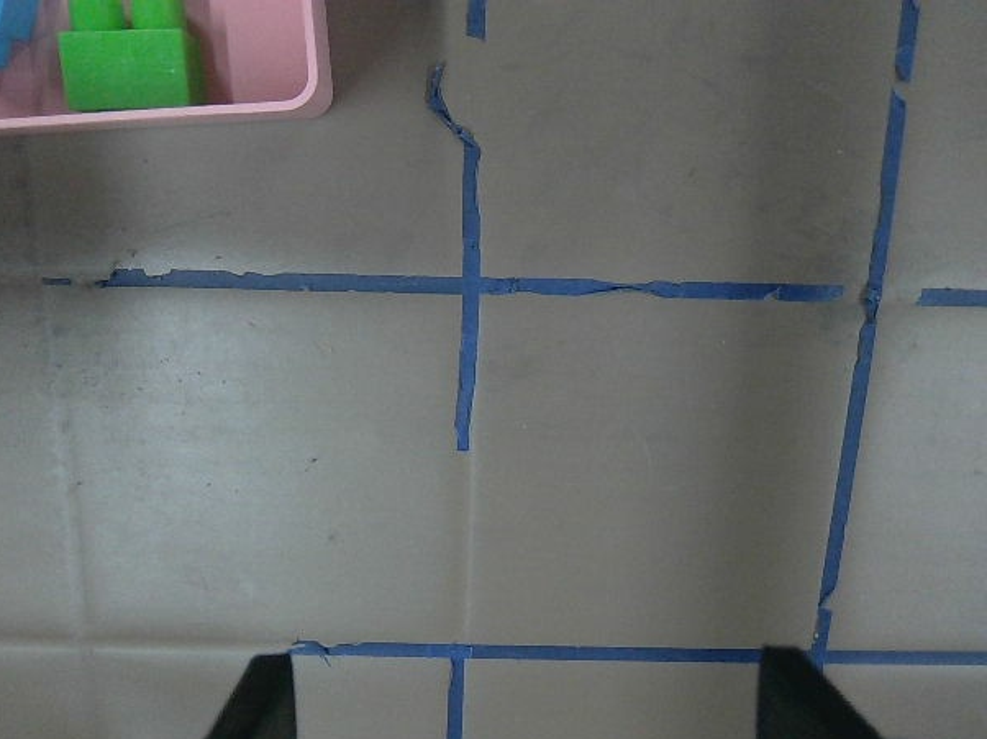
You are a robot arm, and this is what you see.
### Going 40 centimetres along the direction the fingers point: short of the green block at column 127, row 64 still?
No.

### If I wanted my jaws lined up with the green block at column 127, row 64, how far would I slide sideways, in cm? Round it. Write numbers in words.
Left by nineteen centimetres.

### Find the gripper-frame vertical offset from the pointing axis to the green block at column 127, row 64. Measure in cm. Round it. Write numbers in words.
Up by twenty centimetres.

